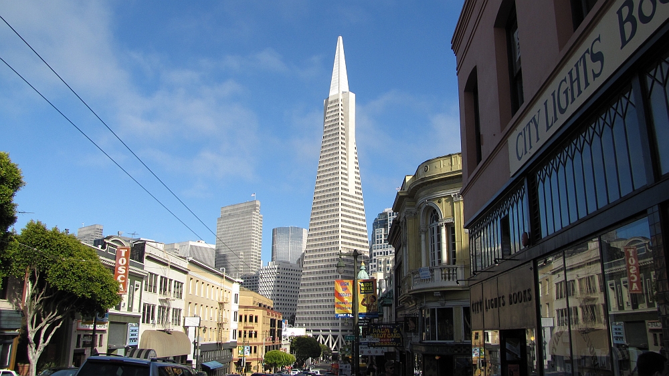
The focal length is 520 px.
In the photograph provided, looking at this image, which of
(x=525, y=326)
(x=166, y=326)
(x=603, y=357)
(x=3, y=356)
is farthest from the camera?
(x=166, y=326)

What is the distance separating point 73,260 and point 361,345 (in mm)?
19113

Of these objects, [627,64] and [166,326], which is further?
[166,326]

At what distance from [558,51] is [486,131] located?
5123mm

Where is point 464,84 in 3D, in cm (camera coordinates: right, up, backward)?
(422, 336, -1692)

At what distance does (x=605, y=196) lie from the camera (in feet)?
24.1

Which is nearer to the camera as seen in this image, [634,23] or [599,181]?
[634,23]

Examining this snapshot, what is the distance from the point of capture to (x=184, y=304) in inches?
1937

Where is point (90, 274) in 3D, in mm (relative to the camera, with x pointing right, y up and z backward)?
(-12830, -4541, -27453)

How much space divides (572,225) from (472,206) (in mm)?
7352

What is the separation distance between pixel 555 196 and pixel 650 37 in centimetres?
387

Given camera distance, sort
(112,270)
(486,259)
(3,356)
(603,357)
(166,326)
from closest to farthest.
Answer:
(603,357) → (486,259) → (3,356) → (112,270) → (166,326)

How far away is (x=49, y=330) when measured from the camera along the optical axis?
103 ft

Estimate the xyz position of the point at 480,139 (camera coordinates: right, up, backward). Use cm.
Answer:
(441, 147, -1574)

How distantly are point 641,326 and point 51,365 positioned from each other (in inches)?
1245

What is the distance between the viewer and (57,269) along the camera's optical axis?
1043 inches

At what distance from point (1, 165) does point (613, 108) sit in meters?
23.4

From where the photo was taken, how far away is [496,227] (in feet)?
43.4

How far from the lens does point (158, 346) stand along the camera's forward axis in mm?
38312

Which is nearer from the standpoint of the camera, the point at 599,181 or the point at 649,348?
the point at 649,348

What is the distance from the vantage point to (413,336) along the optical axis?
31.4m

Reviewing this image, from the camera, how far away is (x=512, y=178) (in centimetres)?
1126

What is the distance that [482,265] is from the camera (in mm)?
14594
